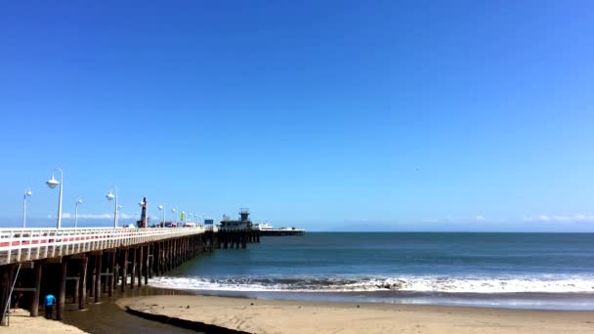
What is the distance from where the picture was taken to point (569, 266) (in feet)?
171

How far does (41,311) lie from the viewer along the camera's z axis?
1859cm

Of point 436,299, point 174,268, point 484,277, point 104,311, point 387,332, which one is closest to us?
point 387,332

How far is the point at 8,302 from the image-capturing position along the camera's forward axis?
46.4ft

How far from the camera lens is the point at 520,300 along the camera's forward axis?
25.4 m

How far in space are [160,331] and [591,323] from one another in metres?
15.9

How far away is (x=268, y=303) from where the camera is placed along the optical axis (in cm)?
2291

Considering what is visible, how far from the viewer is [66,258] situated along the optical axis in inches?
724

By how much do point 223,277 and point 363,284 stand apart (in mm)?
10888

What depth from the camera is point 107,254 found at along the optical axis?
89.5ft

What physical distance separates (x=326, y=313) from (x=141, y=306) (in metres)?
7.93

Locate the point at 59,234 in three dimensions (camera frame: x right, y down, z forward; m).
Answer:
(-9.47, 2.70, 19.11)

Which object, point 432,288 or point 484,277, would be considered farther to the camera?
point 484,277

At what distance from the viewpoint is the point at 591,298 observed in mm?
26453

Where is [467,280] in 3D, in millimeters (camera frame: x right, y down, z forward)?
(12143, 8107, 34188)

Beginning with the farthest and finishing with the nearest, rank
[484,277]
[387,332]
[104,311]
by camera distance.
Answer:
[484,277]
[104,311]
[387,332]

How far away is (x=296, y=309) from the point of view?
2062cm

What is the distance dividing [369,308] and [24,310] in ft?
45.9

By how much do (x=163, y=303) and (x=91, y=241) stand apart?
4182 mm

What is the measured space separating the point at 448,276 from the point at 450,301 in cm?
1284

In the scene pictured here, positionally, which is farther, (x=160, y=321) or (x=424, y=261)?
(x=424, y=261)

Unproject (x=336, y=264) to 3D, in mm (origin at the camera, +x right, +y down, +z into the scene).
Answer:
(4333, 10645, 52562)
